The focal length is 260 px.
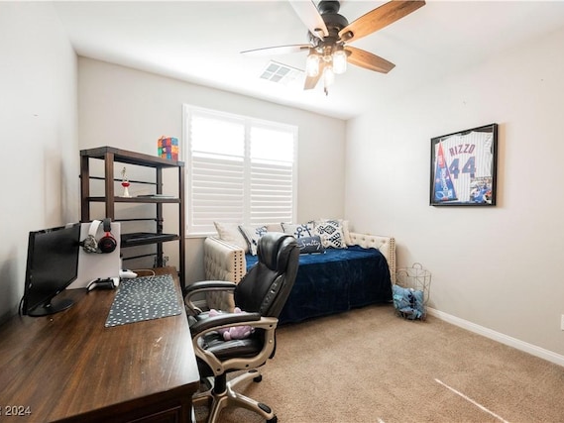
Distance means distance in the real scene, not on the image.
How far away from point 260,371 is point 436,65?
10.3ft

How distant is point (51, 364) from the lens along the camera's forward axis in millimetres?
817

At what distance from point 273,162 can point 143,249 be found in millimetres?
1874

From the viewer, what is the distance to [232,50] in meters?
2.35

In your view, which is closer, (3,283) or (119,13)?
(3,283)

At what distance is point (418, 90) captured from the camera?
3007mm

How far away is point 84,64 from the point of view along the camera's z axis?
2573 mm

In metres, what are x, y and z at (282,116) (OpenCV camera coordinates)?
(0.01, -1.31, 3.63)

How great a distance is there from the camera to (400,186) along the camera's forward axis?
10.7 ft

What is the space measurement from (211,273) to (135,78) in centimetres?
217

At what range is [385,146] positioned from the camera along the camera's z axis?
3483 millimetres

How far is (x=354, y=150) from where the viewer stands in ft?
13.1

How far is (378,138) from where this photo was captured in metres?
3.59

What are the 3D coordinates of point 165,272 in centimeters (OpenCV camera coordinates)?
(-84, 45, 195)

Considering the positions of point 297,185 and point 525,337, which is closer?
point 525,337

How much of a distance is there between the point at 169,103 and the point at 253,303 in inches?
96.1

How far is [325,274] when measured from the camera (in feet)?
9.05

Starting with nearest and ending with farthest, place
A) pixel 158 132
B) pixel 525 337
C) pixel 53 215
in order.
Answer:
pixel 53 215 → pixel 525 337 → pixel 158 132

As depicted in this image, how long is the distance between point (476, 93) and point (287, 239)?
2.46m

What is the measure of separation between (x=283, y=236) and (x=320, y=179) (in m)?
2.57

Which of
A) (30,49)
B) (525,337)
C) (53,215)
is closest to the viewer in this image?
(30,49)

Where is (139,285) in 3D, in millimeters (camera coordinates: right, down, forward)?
(-853, 448, 1623)

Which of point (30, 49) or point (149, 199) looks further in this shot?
point (149, 199)
